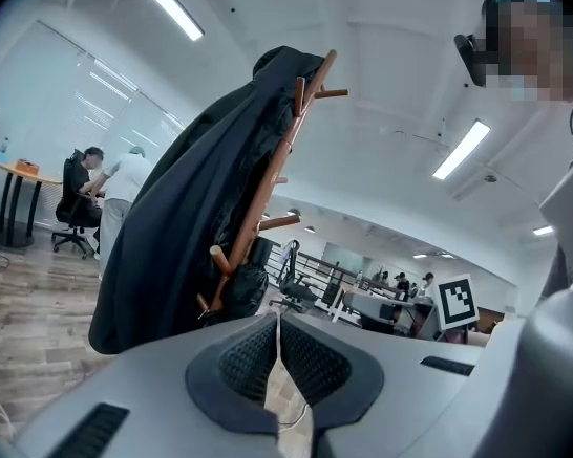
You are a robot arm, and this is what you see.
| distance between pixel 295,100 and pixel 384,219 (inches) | 142.7 |
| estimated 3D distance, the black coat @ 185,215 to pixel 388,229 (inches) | 149.4 |
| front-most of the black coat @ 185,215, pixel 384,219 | black coat @ 185,215 |
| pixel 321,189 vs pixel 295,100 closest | pixel 295,100 |
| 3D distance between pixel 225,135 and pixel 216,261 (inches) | 9.4 |
